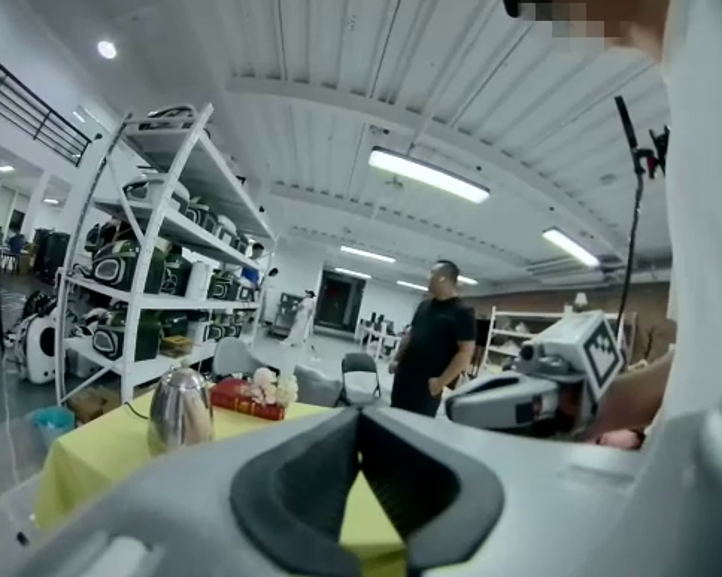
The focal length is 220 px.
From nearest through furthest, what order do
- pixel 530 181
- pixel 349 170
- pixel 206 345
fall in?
pixel 206 345, pixel 530 181, pixel 349 170

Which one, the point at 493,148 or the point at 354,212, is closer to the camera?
the point at 493,148

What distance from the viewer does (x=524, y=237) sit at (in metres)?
3.162

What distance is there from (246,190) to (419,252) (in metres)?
3.833

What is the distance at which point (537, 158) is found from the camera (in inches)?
65.03

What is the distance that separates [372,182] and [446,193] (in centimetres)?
98.7

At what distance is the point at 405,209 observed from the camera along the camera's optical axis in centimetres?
341.3

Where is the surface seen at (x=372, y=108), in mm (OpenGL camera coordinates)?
(99, 1468, -1555)

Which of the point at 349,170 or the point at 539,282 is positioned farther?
the point at 539,282

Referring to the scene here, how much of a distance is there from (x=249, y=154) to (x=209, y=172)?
1415 mm

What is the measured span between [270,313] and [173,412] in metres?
5.266

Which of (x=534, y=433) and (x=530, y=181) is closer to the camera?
(x=534, y=433)

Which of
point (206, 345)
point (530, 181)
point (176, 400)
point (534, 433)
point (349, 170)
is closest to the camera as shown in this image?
point (534, 433)

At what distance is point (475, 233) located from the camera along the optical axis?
139.80 inches

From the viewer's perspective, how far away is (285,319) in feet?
17.446

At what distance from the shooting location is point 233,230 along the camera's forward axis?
1782 millimetres

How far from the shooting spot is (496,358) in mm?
4437

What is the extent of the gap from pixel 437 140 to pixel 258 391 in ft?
6.937

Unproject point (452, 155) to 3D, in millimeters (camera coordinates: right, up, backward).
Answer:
(935, 1357, -2034)

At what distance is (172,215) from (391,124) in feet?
5.515

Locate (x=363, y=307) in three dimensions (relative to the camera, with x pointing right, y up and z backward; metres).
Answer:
(0.061, -0.486, -5.597)

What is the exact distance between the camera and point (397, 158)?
1793 millimetres

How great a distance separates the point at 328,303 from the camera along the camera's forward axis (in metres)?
5.732
